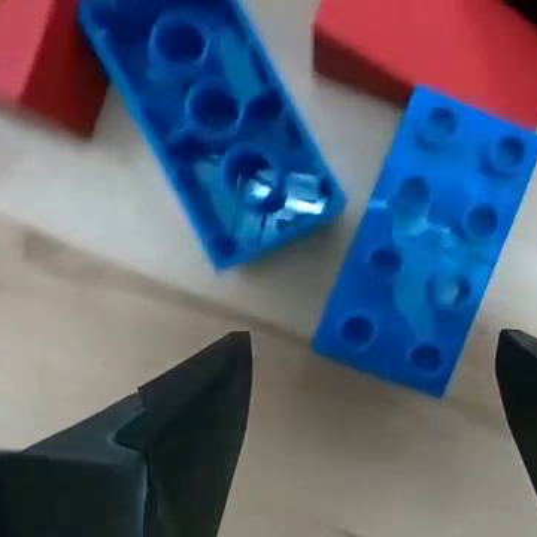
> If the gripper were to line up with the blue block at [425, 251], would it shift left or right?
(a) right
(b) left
a
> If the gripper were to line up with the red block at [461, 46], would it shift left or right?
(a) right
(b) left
a
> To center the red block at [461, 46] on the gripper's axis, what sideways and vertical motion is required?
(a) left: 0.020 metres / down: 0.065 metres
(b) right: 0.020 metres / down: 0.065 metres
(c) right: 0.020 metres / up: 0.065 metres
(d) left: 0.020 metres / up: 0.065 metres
c
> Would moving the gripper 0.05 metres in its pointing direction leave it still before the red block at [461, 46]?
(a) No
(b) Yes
a
